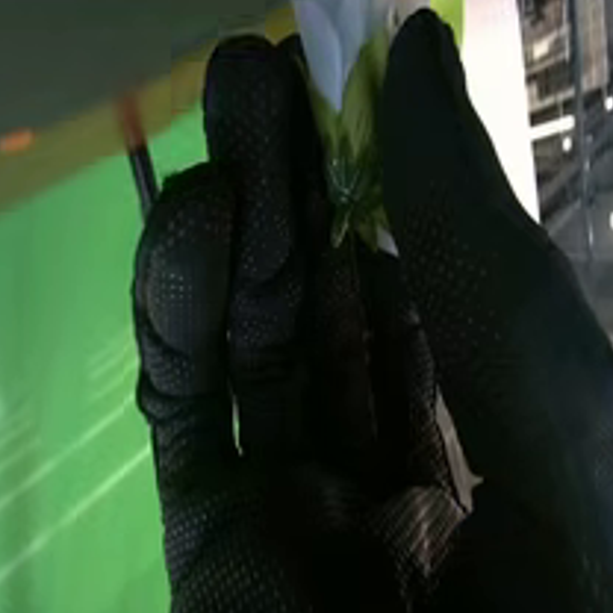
Query: From where this photo was taken, how far away is the spot at pixel (x=116, y=66), in inches? Round it. Reply in plain English.
Result: That's 8 in.
Query: From this vantage point, how far off is the spot at pixel (x=243, y=13), in inches? Round it. Reply in plain English.
Result: 9 in.
Query: What's the z-distance of the spot at pixel (x=13, y=139) from the camera, in inches? Round it. Reply in plain English.
Result: I'd estimate 8 in.
Query: How far would I have to move to get from the spot at pixel (x=83, y=39) to the spot at pixel (x=116, y=66) in a straight line, in inches? Round it. Reply in plain English.
Result: ~1 in
Query: Guess how far the spot at pixel (x=13, y=86) is from the lens. In inches, please. Round it. Reply in plain English.
Result: About 7 in from the camera.
Query: Camera-to-spot at pixel (x=83, y=39) range, in inches? Round it. Reply in plain English.
Result: The camera is 7 in from the spot at pixel (x=83, y=39).
Query: How far away does the spot at pixel (x=86, y=27) sit from the point where this was shot, in inches? Round it. Reply in plain English.
Result: Roughly 7 in.
Query: Give me the depth of the spot at pixel (x=113, y=42). In inches, please. Round it. Reply in plain English.
Result: 8 in or so.
